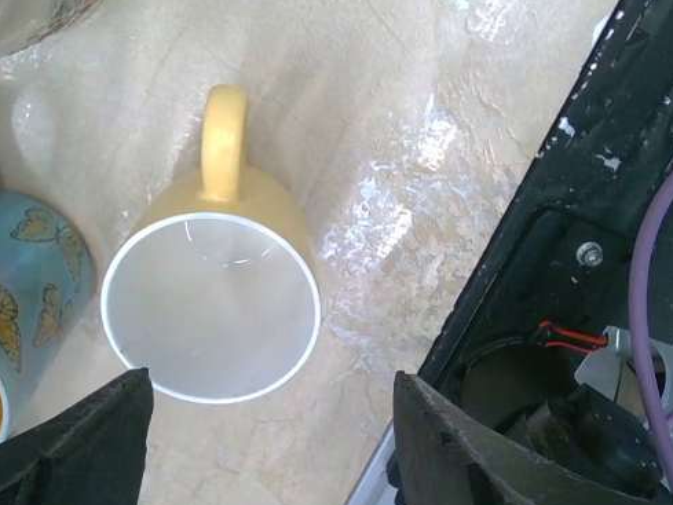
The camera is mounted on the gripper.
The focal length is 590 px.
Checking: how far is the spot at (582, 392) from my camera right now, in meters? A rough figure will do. 0.27 meters
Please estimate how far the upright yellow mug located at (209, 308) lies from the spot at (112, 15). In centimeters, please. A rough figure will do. 14 centimeters
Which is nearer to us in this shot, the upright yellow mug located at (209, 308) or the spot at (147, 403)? The spot at (147, 403)
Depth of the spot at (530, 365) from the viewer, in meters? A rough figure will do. 0.31 meters
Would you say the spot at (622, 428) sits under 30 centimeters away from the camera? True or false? True
